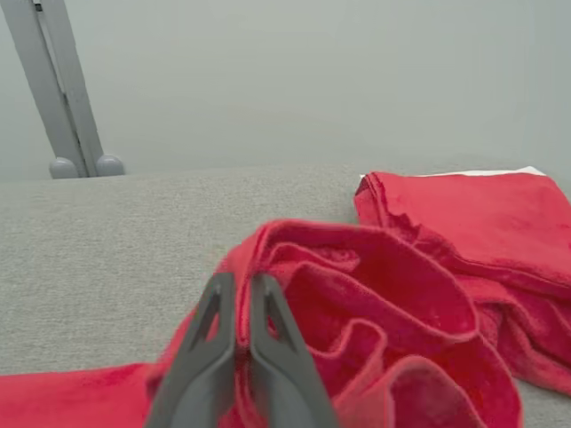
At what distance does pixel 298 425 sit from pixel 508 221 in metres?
0.251

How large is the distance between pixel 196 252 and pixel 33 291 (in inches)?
4.17

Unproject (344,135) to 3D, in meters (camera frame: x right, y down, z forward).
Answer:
(0.092, -0.121, 0.717)

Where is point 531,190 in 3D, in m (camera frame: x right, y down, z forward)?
(0.167, -0.015, 0.324)

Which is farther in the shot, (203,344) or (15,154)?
(15,154)

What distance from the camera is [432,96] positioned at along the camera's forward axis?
0.704 m

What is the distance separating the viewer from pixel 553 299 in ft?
0.731

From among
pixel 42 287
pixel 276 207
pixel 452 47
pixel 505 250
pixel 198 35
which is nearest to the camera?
pixel 505 250

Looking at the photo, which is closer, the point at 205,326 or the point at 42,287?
the point at 205,326

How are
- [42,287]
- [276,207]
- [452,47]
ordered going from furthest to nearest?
[452,47] > [276,207] > [42,287]

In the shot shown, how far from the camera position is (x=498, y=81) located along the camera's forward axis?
0.708 m

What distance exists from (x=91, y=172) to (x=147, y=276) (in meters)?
0.482

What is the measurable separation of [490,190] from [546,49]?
492 millimetres

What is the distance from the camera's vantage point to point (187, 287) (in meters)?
0.265

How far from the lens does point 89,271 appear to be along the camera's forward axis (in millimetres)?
270

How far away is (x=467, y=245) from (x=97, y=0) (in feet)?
1.763

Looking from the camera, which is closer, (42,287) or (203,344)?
(203,344)

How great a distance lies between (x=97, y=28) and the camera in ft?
1.853

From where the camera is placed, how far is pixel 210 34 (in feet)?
1.951

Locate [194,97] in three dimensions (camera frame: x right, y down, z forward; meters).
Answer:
(-0.132, -0.168, 0.641)

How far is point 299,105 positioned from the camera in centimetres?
67.5

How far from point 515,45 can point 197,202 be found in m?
0.561

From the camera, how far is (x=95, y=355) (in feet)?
0.719
